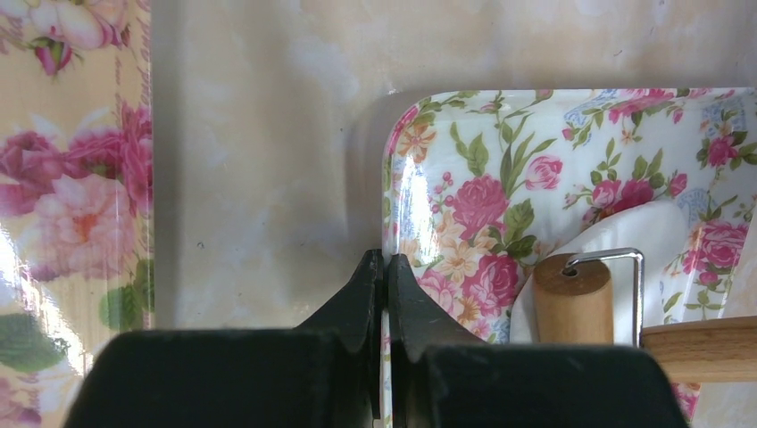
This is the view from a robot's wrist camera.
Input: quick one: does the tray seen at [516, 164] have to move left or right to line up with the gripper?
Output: Left.
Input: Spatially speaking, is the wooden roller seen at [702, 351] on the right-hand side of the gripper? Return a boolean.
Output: True
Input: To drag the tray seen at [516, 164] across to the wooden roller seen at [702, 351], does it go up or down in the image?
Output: Down.
